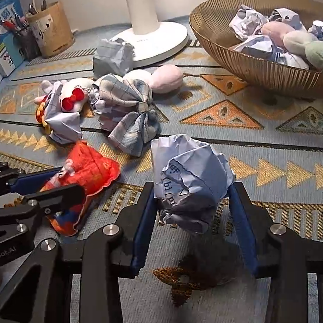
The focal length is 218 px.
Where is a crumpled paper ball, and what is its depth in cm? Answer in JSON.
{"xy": [189, 178], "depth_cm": 10.5}
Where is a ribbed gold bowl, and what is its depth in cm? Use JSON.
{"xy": [277, 72], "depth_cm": 16.6}
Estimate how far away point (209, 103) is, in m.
0.243
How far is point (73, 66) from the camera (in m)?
0.363
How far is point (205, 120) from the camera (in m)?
0.227
